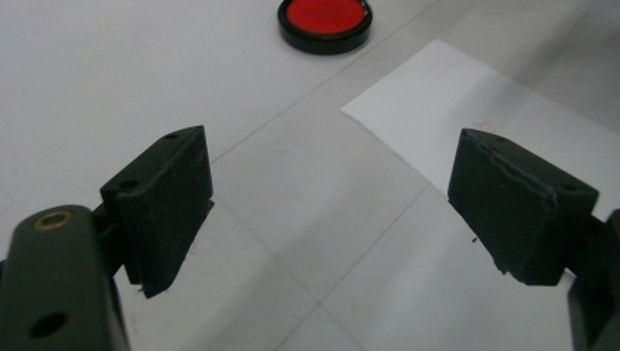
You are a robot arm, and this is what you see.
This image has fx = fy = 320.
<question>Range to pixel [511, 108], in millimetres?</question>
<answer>197mm</answer>
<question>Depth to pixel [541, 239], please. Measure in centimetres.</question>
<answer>6.7cm</answer>
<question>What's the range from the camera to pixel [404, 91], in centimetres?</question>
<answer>20.4cm</answer>
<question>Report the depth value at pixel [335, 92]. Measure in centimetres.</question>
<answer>20.4cm</answer>
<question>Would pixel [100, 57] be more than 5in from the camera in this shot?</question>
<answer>Yes</answer>
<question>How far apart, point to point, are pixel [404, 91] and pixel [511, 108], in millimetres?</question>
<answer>66mm</answer>
